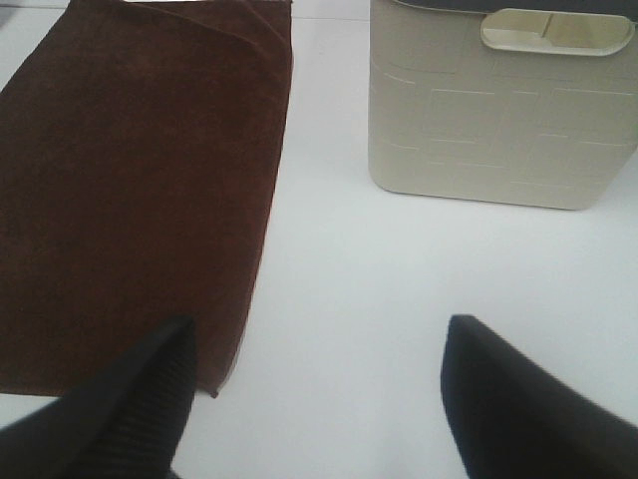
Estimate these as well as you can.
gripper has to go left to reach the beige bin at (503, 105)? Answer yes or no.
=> no
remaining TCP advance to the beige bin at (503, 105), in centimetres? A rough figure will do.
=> 27 centimetres
